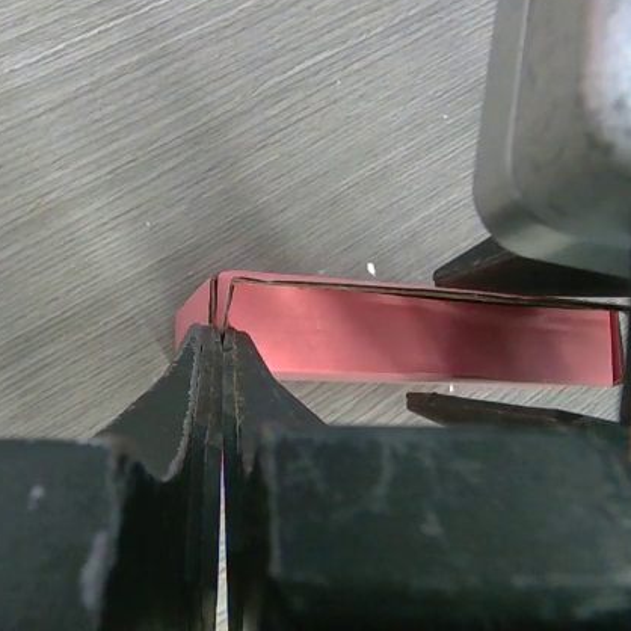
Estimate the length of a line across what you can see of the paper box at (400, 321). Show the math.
Real span ≈ 2.8 cm
Endpoints: (396, 384), (403, 286)
Apparent span = √((403 − 396)² + (384 − 286)²) = 98 px
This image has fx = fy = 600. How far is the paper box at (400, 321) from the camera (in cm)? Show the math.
Distance from the camera = focal length × real span / apparent span = 600 × 2.8 / 98 = 17.1 cm
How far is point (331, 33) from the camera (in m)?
0.27
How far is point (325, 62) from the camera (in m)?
0.26
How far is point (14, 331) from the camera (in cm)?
22.0
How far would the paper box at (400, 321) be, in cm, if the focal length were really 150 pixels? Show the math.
Distance from the camera = focal length × real span / apparent span = 150 × 2.8 / 98 = 4.3 cm
